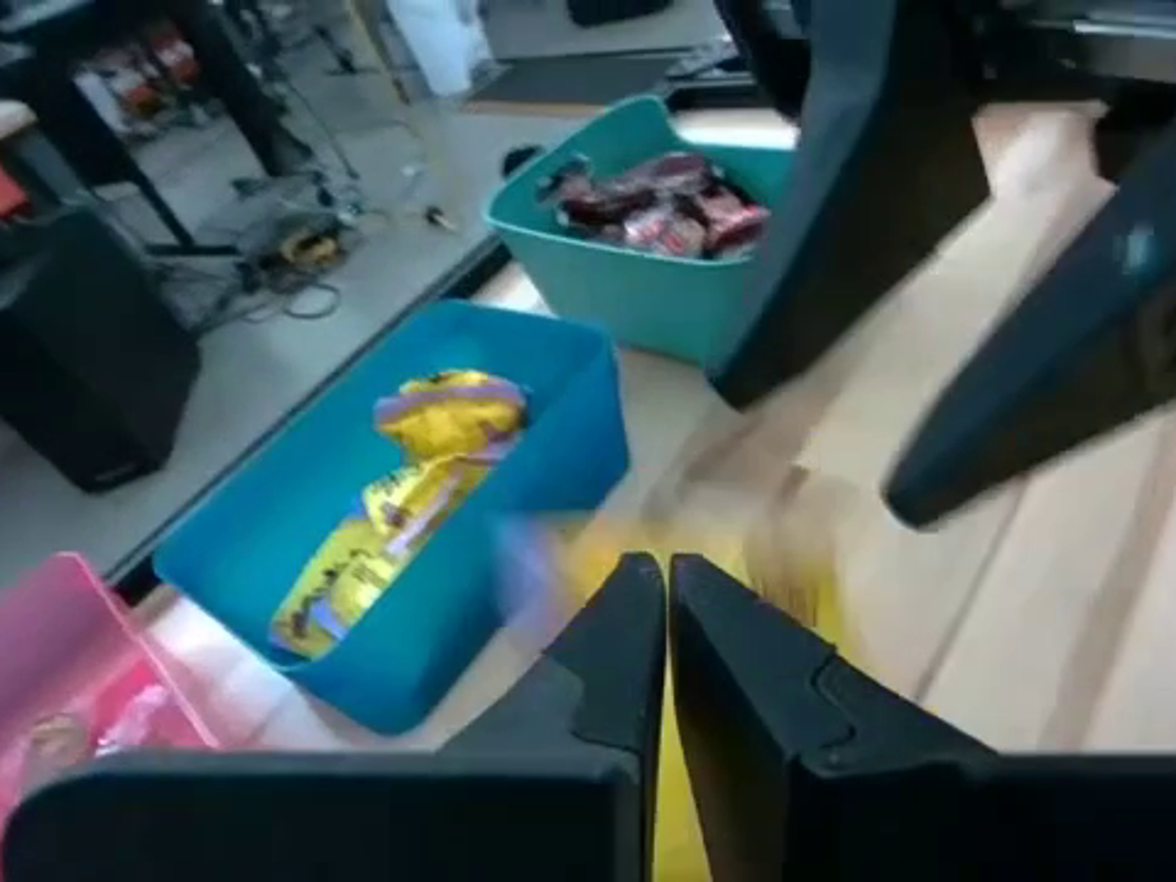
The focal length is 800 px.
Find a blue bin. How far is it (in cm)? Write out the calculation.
Position in the image: (233, 554)
Edges: (270, 659), (547, 319)
Size in the image = sqrt((547 - 270)^2 + (659 - 319)^2) = 439 px
Physical size: about 19.7 cm
Distance from the camera = focal length * physical size / size in the image = 800 * 19.7 / 439 = 35.9 cm
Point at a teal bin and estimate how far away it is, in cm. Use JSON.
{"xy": [660, 297], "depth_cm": 36.4}
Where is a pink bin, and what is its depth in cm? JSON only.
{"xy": [50, 657], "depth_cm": 36.3}
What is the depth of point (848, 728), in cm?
6.1
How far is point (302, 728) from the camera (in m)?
0.324
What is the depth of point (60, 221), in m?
2.248
